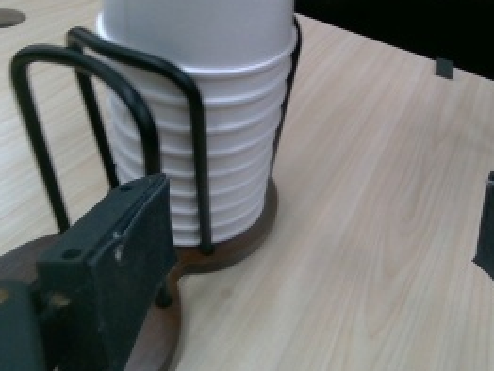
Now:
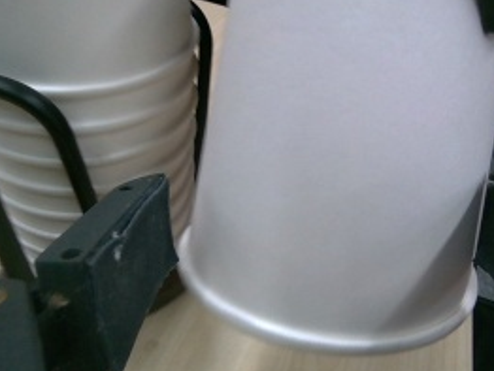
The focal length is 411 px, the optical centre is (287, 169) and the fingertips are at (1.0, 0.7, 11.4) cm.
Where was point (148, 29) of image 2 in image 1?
[267, 25]
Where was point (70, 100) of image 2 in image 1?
[205, 80]
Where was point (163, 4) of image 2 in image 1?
[280, 4]
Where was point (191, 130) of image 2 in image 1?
[277, 116]
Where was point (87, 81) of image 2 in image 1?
[219, 66]
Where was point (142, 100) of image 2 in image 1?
[253, 85]
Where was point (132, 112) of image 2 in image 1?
[246, 93]
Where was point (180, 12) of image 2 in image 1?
[288, 15]
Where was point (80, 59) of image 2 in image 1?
[217, 47]
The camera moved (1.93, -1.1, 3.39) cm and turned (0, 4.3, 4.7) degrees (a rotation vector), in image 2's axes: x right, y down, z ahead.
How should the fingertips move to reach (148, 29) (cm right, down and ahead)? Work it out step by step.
Same point in image 1: (267, 25)
Lens distortion: small
With the camera's turn undone = (267, 25) rotated by (0, -4.3, -4.7) degrees = (224, 27)
Parallax in x = 224 − 148 = 76 px
Pixels from centre = 224 − 287 = -63 px
Depth = (focal length × move right − pixels from centre × move ahead) / parallax = (411 × 1.93 − (-63) × 3.39) / 76 = (793.23 − (-213.57)) / 76 = 1006.8 / 76 = 13.2 cm
Right of the camera = (x − centre x) × depth / focal length = (148 − 287) × 13.2 / 411 = -4.5 cm
Down from the camera = (y − centre y) × depth / focal length = (29 − 169) × 13.2 / 411 = -4.5 cm
From the fingertips = (right, down, depth) − fingertips = (-4.5, -4.5, 13.2) − (1.0, 0.7, 11.4) = (-5.5, -5.2, 1.8) cm
Would closing now pinch that exact spot? no
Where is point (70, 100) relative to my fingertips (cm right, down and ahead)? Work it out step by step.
Same point in image 1: (205, 80)
Lens distortion: small
With the camera's turn undone = (205, 80) rotated by (0, -4.3, -4.7) degrees = (165, 87)
Parallax in x = 165 − 70 = 95 px
Pixels from centre = 165 − 287 = -122 px
Depth = (focal length × move right − pixels from centre × move ahead) / parallax = (411 × 1.93 − (-122) × 3.39) / 95 = (793.23 − (-413.58)) / 95 = 1206.81 / 95 = 12.7 cm
Right of the camera = (x − centre x) × depth / focal length = (70 − 287) × 12.7 / 411 = -6.7 cm
Down from the camera = (y − centre y) × depth / focal length = (100 − 169) × 12.7 / 411 = -2.1 cm
From the fingertips = (right, down, depth) − fingertips = (-6.7, -2.1, 12.7) − (1.0, 0.7, 11.4) = (-7.7, -2.8, 1.3) cm
Would closing now pinch that exact spot? no
